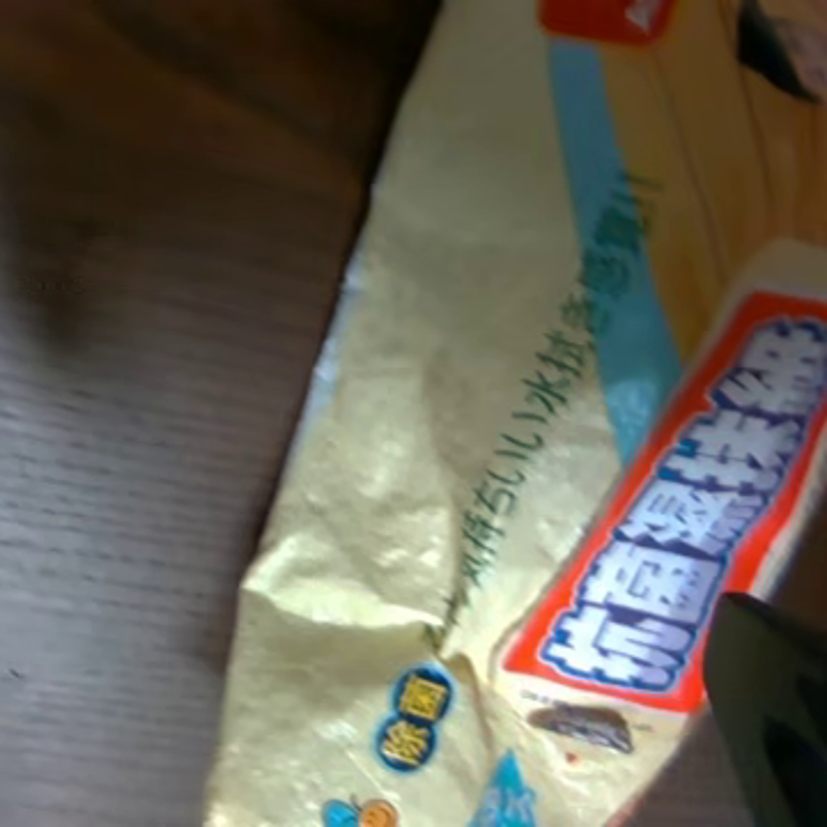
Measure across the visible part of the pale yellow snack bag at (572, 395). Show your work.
True span: about 8.8 cm
Edge pixels: (341, 296), (814, 499)
Span in the image = sqrt((814 - 341)^2 + (499 - 296)^2) = 515 px
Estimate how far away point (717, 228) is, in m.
0.101
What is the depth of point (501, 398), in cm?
11.8
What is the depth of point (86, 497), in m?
0.150
